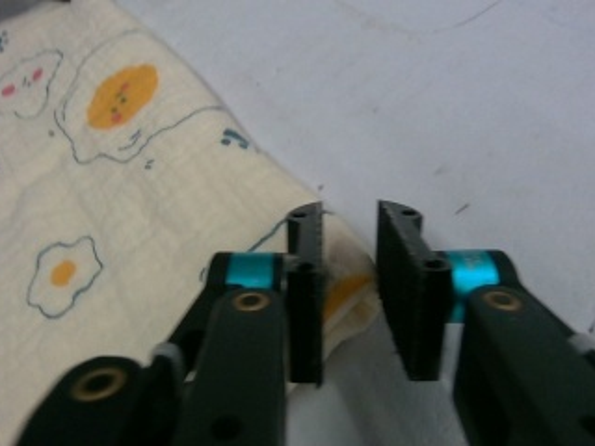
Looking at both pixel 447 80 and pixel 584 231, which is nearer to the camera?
pixel 584 231

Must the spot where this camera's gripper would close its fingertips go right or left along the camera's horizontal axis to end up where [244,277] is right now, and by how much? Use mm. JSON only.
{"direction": "left", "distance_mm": 22}

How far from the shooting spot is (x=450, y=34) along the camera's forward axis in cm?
14.8

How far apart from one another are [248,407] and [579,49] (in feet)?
0.490

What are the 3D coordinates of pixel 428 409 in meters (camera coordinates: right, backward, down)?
(0.030, -0.092, 0.043)

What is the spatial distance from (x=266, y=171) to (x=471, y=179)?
0.061 m

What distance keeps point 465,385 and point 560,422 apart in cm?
2.3

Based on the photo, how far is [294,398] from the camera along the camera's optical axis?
10.2 cm

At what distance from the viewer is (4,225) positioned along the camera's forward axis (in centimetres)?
17.1

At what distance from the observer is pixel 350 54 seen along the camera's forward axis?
0.521ft

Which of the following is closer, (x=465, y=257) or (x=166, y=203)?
(x=465, y=257)

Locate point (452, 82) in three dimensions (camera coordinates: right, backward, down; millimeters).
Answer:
(53, -137, -48)

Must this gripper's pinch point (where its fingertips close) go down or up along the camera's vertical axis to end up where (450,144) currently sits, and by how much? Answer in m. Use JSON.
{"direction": "up", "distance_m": 0.031}

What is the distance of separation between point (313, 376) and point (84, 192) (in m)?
0.134

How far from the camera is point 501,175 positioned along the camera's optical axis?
0.377ft

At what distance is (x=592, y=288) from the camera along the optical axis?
9.4 centimetres

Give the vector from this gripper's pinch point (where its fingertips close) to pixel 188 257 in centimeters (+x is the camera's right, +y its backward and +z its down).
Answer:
(-4.3, -0.5, 0.4)

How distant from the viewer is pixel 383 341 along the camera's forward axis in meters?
0.100

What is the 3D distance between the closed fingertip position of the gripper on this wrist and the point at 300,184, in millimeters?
25

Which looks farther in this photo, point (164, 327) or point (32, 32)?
point (32, 32)

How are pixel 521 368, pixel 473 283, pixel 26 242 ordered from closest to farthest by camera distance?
pixel 521 368 < pixel 473 283 < pixel 26 242

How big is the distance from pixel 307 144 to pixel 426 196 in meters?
0.047

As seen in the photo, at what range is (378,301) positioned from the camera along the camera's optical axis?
92 mm

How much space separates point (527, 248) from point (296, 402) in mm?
71

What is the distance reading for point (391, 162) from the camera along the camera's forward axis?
0.128m

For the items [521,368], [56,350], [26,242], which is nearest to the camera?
[521,368]

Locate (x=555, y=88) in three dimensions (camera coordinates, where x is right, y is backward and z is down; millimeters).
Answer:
(81, -124, -42)
